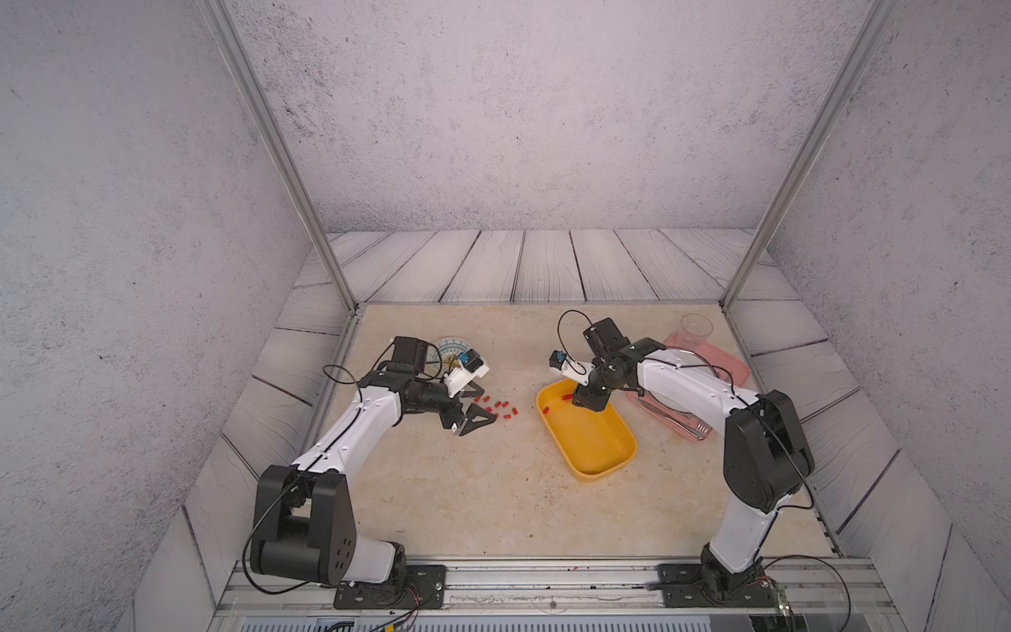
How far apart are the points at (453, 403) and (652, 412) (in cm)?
51.4
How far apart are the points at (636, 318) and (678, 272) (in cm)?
18.7
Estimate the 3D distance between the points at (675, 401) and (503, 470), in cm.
45.1
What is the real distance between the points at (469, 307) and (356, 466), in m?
0.776
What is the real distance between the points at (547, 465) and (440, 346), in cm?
42.3
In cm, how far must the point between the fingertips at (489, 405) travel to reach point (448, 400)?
10.6
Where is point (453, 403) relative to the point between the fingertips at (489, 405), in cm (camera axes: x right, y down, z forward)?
-6.0, -2.0, -8.7
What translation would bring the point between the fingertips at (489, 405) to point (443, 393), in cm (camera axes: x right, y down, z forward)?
-8.1, -3.7, -7.8
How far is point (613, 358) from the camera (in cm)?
68.0
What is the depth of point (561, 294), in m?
1.253
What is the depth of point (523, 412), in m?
0.997
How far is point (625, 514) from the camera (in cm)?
83.6
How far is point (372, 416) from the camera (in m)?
0.548
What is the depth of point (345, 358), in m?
1.134
